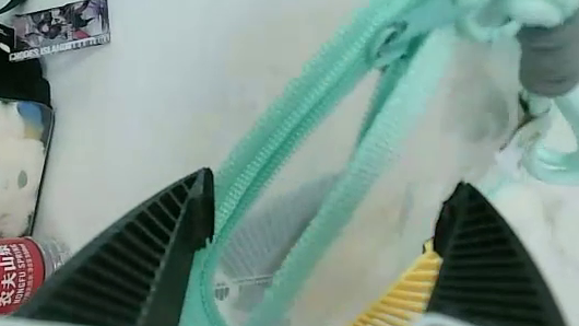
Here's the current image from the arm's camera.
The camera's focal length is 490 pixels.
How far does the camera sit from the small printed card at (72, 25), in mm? 474 millimetres.
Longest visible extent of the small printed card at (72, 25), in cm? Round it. 9 centimetres.
